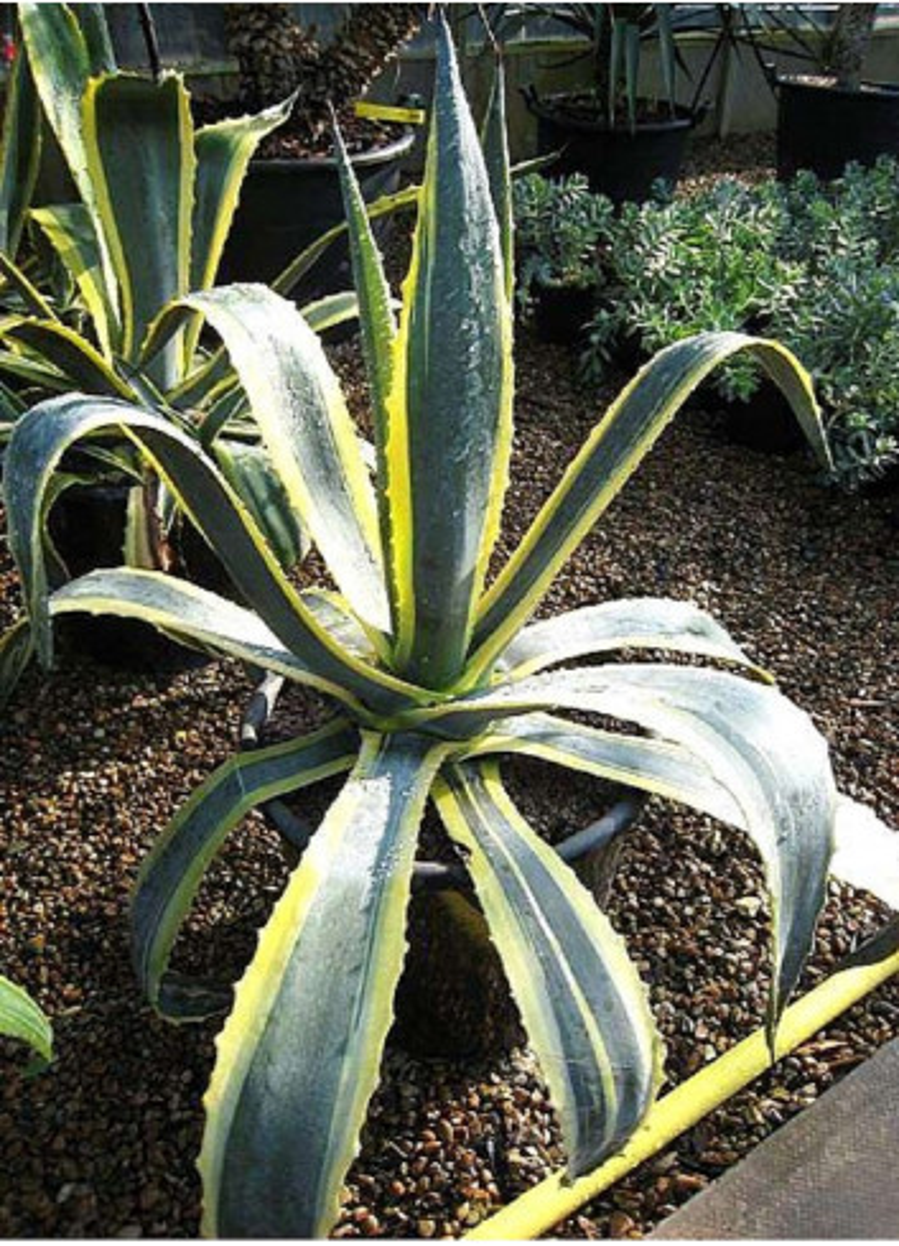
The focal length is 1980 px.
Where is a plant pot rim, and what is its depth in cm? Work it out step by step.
Pixel: (424, 870)
Edge pixels: (240, 742), (607, 844)
Apparent size = √((607 − 240)² + (844 − 742)²) = 381 px
True size ≈ 36.8 cm
Distance = focal length × true size / apparent size = 1980 × 36.8 / 381 = 191.2 cm
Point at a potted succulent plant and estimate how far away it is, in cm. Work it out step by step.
Pixel: (559, 253)
Edge pixels: (559, 179), (561, 342)
Apparent size = √((561 − 559)² + (342 − 179)²) = 163 px
True size ≈ 30.2 cm
Distance = focal length × true size / apparent size = 1980 × 30.2 / 163 = 366.8 cm
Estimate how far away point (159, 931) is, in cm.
182.7
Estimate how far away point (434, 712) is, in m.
1.854
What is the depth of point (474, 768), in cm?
191.6
